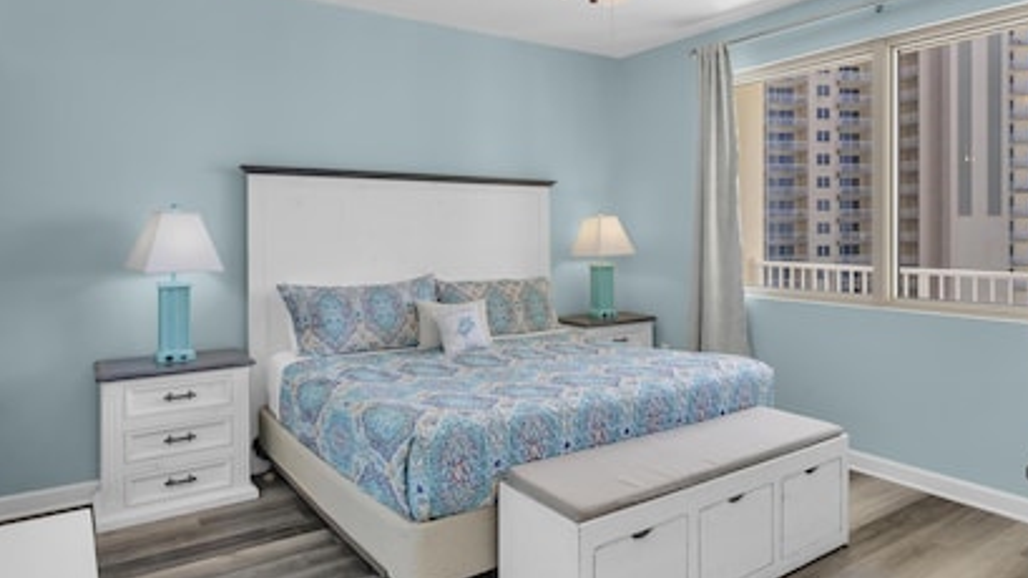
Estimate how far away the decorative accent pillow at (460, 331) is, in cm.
381.6
